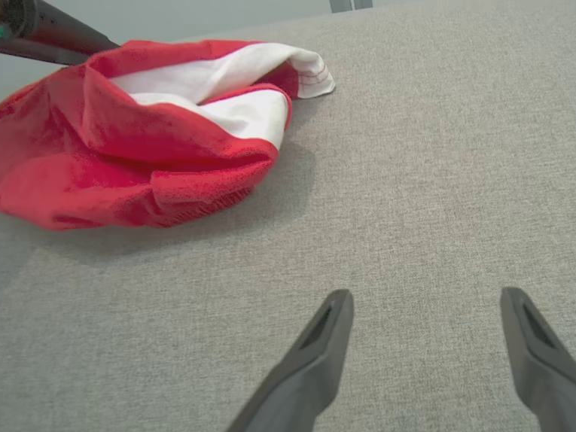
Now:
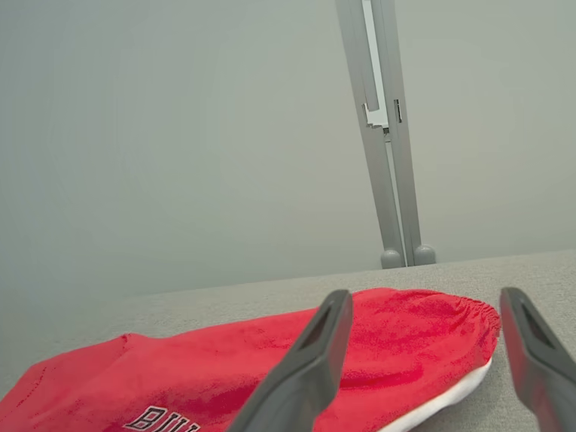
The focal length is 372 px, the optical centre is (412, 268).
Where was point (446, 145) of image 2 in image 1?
out of view
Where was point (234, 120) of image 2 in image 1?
out of view
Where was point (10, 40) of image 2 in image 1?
out of view
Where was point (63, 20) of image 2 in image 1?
out of view
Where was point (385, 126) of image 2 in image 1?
out of view
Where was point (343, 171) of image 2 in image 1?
out of view
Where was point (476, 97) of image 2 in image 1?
out of view
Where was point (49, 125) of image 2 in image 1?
out of view
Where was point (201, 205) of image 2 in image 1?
out of view
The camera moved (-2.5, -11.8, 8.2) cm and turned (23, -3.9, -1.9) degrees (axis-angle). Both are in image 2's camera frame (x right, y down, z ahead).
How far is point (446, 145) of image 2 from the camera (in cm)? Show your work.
Same point in image 1: out of view, so can't triangulate
Depth by eye ≈ 63.1 cm
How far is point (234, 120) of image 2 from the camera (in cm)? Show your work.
Same point in image 1: out of view, so can't triangulate
Depth by eye ≈ 60.4 cm
